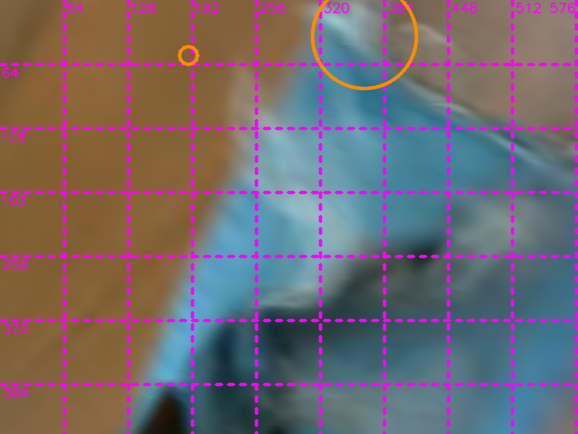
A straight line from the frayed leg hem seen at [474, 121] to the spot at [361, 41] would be 4.9 centimeters long.
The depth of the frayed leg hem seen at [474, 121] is 19.1 centimeters.
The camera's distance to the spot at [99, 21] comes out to 30.1 centimeters.
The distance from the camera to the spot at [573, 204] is 17.8 centimeters.
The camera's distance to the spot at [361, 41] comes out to 21.0 centimeters.
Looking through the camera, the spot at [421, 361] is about 21.4 centimeters away.
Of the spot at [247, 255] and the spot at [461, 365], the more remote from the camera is the spot at [247, 255].
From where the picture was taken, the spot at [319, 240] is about 23.5 centimeters away.
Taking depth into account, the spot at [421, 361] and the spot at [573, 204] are 7.3 centimeters apart.
